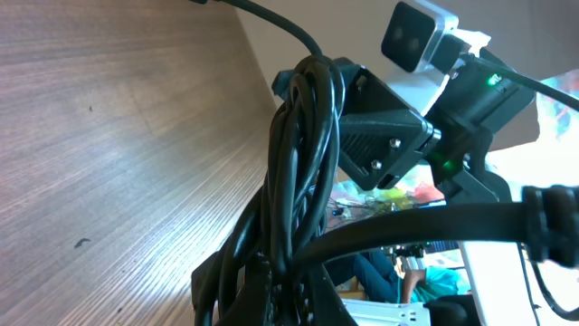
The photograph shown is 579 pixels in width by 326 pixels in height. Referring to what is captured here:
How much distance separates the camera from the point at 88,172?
39.2cm

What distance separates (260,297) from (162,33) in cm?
61.8

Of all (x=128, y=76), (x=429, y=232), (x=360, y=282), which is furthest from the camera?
(x=360, y=282)

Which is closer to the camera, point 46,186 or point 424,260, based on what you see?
point 46,186

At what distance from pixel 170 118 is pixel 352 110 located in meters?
0.397

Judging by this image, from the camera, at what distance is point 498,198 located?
0.294 meters

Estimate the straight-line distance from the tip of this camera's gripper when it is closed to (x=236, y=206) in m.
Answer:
0.574

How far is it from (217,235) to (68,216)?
0.887 ft

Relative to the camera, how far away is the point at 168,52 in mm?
567

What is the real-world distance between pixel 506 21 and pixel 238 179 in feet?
2.316

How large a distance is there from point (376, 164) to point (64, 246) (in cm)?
37.6

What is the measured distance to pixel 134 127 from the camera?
469 mm

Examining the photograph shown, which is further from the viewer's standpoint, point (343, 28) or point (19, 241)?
point (343, 28)

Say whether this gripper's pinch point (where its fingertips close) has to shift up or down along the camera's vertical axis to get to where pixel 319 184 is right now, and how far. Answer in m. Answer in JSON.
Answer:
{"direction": "up", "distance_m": 0.027}

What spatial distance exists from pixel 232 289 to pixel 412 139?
0.527 ft

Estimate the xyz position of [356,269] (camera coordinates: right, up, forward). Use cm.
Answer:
(35.1, -55.6, 154.3)

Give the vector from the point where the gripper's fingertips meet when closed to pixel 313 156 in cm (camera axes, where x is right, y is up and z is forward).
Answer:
(0.9, 3.6, 0.1)

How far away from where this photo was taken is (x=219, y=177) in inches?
24.59

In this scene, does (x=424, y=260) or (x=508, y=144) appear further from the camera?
(x=424, y=260)

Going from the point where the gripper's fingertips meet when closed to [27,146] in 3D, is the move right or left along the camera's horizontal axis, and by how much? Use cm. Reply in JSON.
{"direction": "left", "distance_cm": 30.6}

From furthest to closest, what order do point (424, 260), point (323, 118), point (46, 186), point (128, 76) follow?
point (424, 260)
point (128, 76)
point (46, 186)
point (323, 118)

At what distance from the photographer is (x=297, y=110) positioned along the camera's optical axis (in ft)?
0.343

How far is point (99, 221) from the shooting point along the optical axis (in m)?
0.393

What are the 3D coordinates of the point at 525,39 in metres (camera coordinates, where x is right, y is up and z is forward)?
(0.535, 0.283, 0.660)

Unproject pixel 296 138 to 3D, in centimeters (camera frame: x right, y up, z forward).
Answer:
(0.2, 0.9, 10.0)

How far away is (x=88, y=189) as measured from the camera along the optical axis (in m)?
0.388

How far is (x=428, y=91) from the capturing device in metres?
0.247
